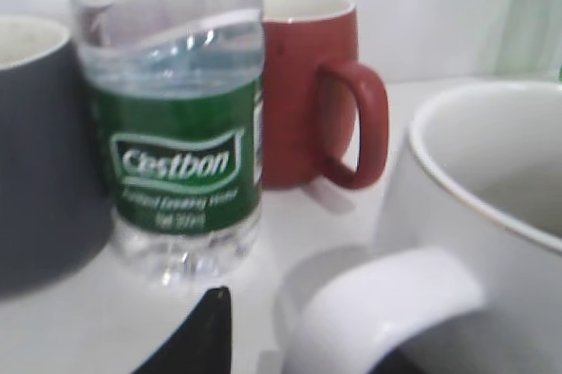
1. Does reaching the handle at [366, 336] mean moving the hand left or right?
right
